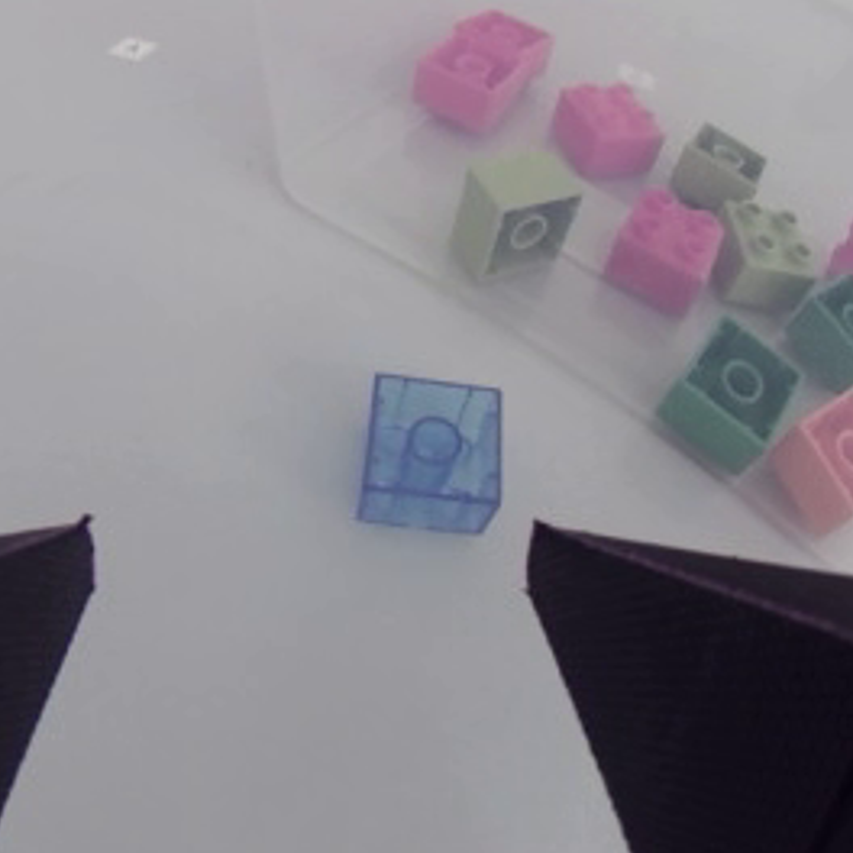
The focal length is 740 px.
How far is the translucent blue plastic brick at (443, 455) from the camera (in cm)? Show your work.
True size: about 3.1 cm
Edges: (366, 447), (497, 462)
Apparent size = sqrt((497 - 366)^2 + (462 - 447)^2) = 132 px
Depth = focal length * true size / apparent size = 740 * 3.1 / 132 = 17.4 cm
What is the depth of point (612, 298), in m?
0.177
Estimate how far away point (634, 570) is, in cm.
7.6
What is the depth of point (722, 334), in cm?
15.7
